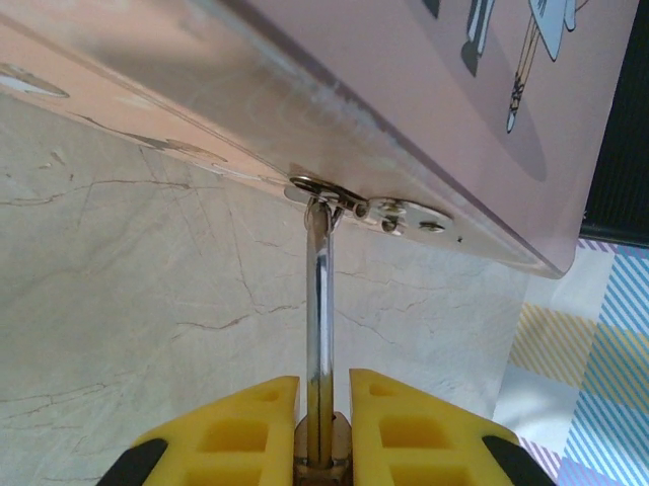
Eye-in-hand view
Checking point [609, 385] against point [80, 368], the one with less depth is point [80, 368].
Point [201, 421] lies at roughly 68 mm from the camera.
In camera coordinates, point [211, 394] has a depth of 145 mm.
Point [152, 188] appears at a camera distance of 113 mm.
